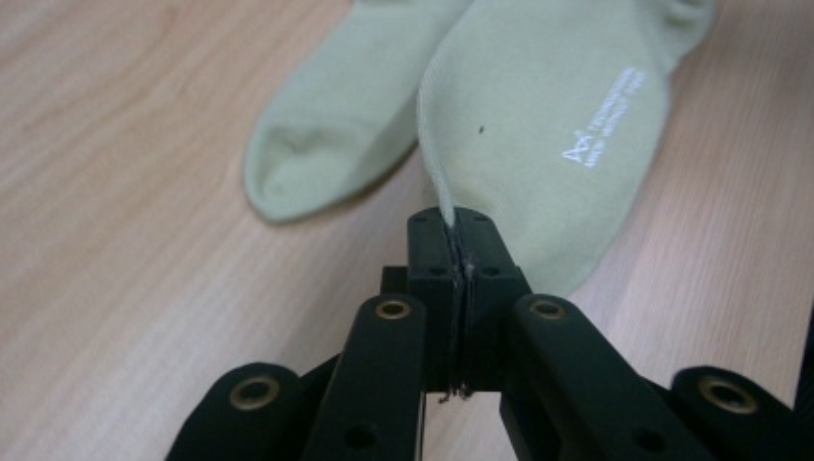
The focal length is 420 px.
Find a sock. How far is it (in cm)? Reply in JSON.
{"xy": [544, 93], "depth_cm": 14.5}
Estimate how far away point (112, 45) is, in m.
0.22
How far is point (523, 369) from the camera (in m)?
0.07
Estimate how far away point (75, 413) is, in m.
0.15
